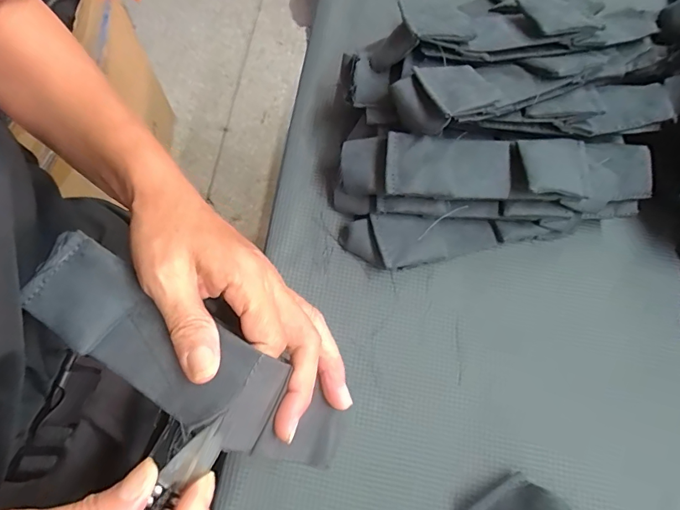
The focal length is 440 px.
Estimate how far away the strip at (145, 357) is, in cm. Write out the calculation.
Edges: (38, 269), (332, 458)
Physical size ~ 16.8 cm
Apparent size = sqrt((332 - 38)**2 + (458 - 269)**2) = 350 px
Distance from the camera = focal length * physical size / apparent size = 440 * 16.8 / 350 = 21.1 cm
